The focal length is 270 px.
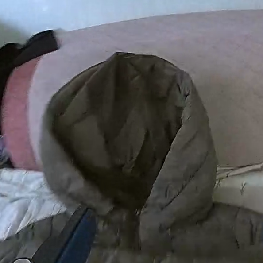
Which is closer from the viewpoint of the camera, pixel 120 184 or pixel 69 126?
pixel 69 126

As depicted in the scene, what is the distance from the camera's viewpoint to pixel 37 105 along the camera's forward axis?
52.3 centimetres

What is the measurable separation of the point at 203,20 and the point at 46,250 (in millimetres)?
582

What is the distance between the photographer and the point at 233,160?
0.48 metres

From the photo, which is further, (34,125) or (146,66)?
(34,125)

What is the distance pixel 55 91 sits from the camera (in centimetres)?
51.6

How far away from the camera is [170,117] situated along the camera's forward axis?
430 millimetres

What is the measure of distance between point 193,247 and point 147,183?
13.9 cm

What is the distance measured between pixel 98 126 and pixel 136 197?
14.6 centimetres

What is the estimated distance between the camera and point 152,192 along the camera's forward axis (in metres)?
0.44

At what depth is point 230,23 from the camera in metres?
0.52

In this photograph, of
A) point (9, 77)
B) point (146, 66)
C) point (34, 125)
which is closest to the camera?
point (146, 66)

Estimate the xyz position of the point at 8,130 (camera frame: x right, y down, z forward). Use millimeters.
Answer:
(-282, -2, 572)

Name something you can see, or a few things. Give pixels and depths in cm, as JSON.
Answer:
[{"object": "pink bolster", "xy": [229, 80], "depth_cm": 44.6}, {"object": "hood", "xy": [131, 134], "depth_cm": 43.4}]

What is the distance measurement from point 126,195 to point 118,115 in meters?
0.14

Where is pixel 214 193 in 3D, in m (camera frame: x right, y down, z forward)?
(0.147, 0.113, 0.463)

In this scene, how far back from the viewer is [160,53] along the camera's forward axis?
49.4 cm

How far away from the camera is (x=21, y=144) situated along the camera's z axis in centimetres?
55.3
